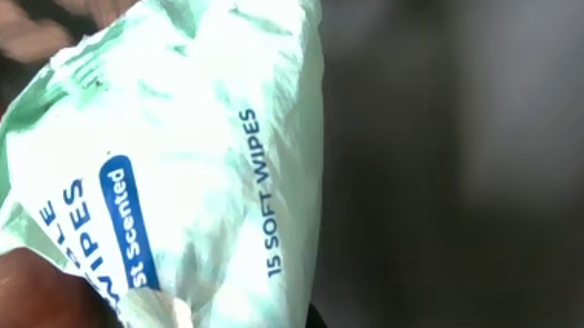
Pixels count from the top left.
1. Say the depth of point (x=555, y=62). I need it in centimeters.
14.0 centimeters
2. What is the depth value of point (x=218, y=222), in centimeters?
7.5 centimeters
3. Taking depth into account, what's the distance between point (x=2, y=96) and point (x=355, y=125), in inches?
4.4 inches
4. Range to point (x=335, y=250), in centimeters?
15.0 centimeters
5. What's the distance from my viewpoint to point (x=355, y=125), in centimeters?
14.7 centimeters
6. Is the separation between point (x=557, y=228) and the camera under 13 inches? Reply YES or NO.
YES
